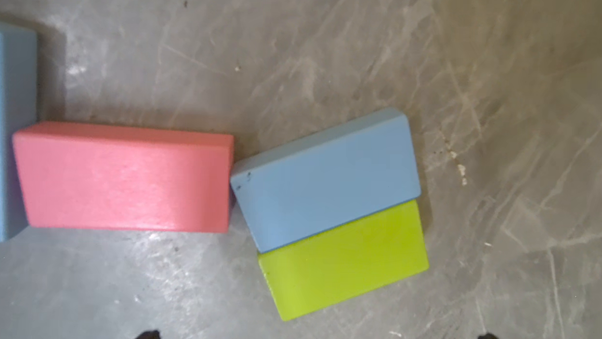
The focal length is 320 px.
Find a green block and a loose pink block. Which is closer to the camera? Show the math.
Green block: pixel (347, 269), depth ~ 12.1 cm
Loose pink block: pixel (122, 179), depth ~ 10.0 cm
Compare the depths: 10.0 < 12.1
Closer to the camera: loose pink block
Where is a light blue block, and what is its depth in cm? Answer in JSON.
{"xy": [327, 179], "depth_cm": 10.8}
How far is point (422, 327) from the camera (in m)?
0.155
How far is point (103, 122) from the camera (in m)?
0.108
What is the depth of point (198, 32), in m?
0.103
